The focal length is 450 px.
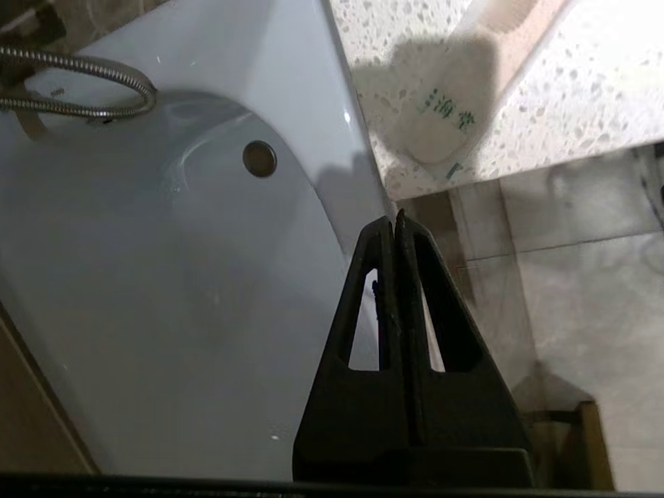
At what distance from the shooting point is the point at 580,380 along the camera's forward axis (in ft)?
3.781

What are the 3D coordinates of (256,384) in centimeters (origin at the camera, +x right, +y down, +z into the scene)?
(-21.3, 38.7, 128.9)

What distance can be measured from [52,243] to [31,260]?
4.5 centimetres

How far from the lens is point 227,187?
1.023 metres

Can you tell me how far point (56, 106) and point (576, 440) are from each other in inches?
51.18

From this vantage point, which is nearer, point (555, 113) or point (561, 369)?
point (555, 113)

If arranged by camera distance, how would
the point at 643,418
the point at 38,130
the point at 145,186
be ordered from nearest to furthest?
the point at 38,130
the point at 145,186
the point at 643,418

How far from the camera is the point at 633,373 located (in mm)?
1092

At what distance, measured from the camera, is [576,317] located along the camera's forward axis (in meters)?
1.094

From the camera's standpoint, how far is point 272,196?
1.000 meters

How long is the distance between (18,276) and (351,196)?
2.047ft

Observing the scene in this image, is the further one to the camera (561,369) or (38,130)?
(561,369)

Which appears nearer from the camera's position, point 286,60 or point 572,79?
point 572,79

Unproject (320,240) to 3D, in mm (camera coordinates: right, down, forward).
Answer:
(-22, -19, 998)

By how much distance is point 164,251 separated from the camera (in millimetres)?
1059

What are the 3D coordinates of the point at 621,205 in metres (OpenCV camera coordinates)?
(0.655, -0.099, 0.970)

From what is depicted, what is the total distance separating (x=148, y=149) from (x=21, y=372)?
457mm

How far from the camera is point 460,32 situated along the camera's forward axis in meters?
0.198

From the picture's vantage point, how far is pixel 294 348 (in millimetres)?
1183

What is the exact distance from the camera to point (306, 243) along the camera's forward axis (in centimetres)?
102.2

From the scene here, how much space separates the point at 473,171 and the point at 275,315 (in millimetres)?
982

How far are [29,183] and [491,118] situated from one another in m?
0.773

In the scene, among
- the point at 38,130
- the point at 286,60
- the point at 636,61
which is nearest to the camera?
the point at 636,61
